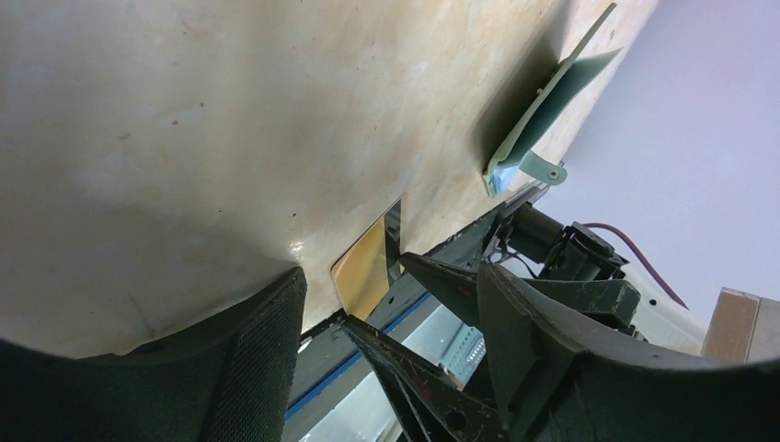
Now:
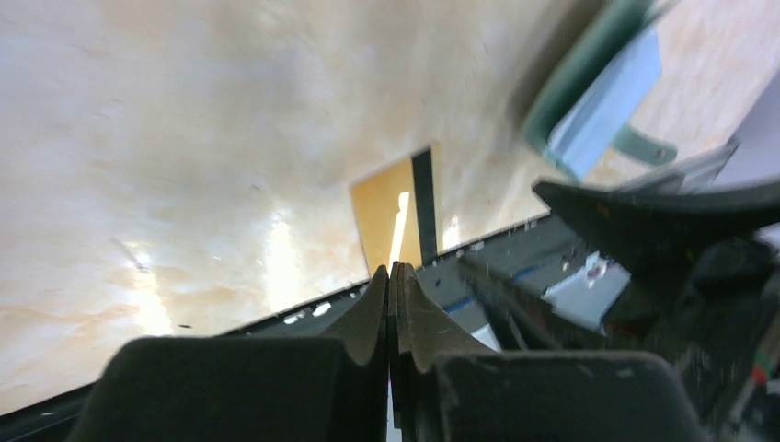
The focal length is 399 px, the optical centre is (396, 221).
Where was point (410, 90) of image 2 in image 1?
[434, 111]
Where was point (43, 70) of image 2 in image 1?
[125, 53]
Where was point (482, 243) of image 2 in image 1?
[426, 257]
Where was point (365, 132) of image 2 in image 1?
[393, 152]
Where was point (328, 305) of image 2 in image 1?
[309, 340]
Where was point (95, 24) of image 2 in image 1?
out of view
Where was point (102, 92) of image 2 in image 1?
[185, 92]
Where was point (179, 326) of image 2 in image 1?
hidden
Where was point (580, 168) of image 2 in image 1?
[505, 185]
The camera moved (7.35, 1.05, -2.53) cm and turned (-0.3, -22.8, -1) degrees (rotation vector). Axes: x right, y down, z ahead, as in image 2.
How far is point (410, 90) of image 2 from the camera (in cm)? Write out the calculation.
In image 1: (434, 111)
Lens distortion: small
Without the rotation = (434, 111) rotated by (0.3, 22.8, 1) degrees = (613, 96)
Shift in x = 613 - 410 = 203 px
Pixels from centre = 613 - 396 = 217 px
Depth = (focal length * move right - pixels from centre * move ahead) / shift = (399 * 7.35 - 217 * (-2.53)) / 203 = (2932.65 - (-549.01)) / 203 = 3481.66 / 203 = 17.2 cm
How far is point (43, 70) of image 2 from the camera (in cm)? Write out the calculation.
In image 1: (125, 53)
Lens distortion: small
Without the rotation = (125, 53) rotated by (0.3, 22.8, 1) degrees = (318, 74)
Shift in x = 318 - 43 = 275 px
Pixels from centre = 318 - 396 = -78 px
Depth = (focal length * move right - pixels from centre * move ahead) / shift = (399 * 7.35 - (-78) * (-2.53)) / 275 = (2932.65 - 197.34) / 275 = 2735.31 / 275 = 9.9 cm
